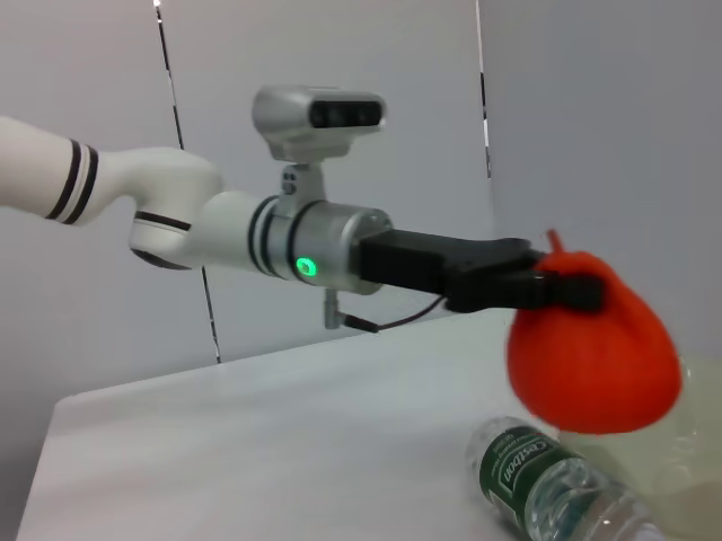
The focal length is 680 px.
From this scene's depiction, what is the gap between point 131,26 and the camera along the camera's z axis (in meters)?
0.776

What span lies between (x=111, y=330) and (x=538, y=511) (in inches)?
23.87

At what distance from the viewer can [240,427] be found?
0.660m

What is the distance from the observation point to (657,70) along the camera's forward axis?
25.33 inches

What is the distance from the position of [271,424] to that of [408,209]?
384 millimetres

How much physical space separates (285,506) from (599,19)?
0.558 meters

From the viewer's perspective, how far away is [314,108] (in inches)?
16.46

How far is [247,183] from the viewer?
0.853 metres

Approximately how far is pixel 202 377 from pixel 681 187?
0.560m

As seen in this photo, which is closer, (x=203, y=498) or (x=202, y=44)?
(x=203, y=498)

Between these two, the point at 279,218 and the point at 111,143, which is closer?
the point at 279,218

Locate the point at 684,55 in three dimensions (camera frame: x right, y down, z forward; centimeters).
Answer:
(27.9, -19.2, 61.0)

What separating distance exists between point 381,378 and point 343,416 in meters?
0.102

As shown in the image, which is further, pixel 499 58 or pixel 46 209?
pixel 499 58

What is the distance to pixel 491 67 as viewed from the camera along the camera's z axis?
2.981ft

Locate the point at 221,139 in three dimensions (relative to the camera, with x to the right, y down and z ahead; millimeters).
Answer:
(-179, -162, 833)

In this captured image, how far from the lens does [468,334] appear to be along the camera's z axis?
87.1 cm

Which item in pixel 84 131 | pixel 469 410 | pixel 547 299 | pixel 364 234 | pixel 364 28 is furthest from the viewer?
pixel 364 28

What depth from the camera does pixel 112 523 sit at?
51.4 cm

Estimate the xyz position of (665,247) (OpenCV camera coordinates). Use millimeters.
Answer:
(291, -24, 676)

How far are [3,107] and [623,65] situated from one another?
65.2 centimetres

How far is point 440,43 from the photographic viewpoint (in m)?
0.899

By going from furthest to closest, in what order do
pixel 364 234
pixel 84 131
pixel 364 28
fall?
pixel 364 28
pixel 84 131
pixel 364 234
